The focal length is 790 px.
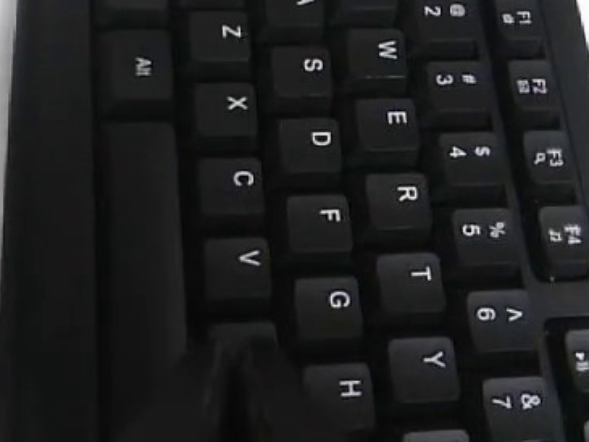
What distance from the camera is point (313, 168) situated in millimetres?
182

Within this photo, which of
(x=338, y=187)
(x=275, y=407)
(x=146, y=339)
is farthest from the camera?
(x=338, y=187)

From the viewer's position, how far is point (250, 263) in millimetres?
173

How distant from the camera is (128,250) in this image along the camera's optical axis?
170mm

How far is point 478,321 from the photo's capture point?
7.01 inches

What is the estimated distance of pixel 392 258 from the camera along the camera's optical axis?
0.587ft

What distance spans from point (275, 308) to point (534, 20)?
0.330 feet

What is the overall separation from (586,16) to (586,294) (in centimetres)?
9.4

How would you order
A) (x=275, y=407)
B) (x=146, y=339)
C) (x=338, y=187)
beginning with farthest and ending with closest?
(x=338, y=187), (x=146, y=339), (x=275, y=407)

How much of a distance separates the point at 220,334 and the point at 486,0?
0.111m

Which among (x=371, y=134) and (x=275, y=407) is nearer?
(x=275, y=407)

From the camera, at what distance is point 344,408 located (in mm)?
166

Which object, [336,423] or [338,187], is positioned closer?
[336,423]

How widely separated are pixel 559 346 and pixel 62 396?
0.107 m

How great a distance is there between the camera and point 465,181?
18.8 cm

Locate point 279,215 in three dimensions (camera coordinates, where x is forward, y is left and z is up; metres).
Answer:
(0.178, 0.003, 0.001)

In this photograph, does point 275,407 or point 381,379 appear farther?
point 381,379

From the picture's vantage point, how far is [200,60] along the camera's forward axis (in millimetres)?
185

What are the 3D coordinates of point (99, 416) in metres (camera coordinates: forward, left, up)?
(0.159, 0.040, -0.040)

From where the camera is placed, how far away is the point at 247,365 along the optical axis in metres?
0.104

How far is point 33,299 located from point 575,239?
122 mm

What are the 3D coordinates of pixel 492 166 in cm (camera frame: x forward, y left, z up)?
(19.1, -4.6, 1.3)

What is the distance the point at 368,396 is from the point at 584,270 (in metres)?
0.060
